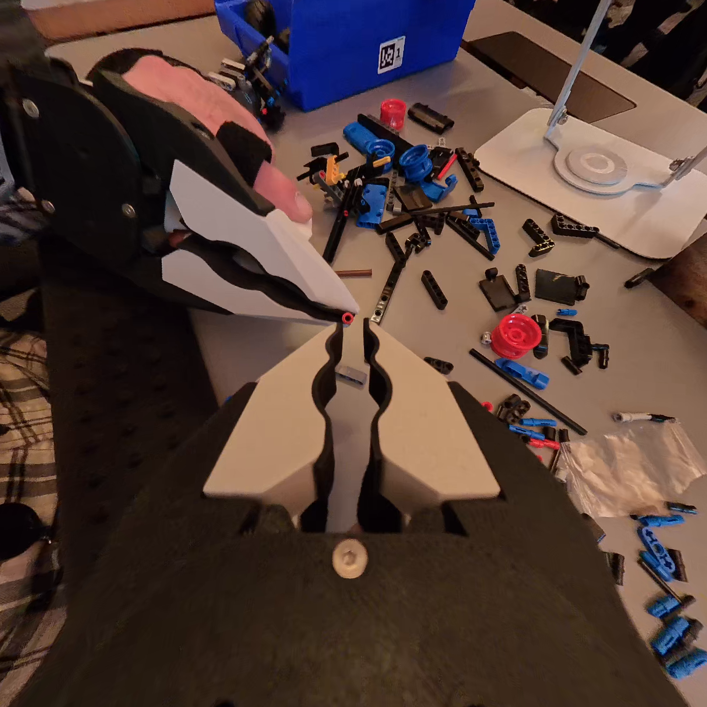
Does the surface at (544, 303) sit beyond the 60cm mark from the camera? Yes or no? no
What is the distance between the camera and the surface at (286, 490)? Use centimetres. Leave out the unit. 6.5
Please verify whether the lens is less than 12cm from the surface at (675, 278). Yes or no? no
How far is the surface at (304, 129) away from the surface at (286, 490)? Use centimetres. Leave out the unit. 43.7
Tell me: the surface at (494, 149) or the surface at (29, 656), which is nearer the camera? surface at (29, 656)
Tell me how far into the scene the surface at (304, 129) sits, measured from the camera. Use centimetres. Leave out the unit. 37.0
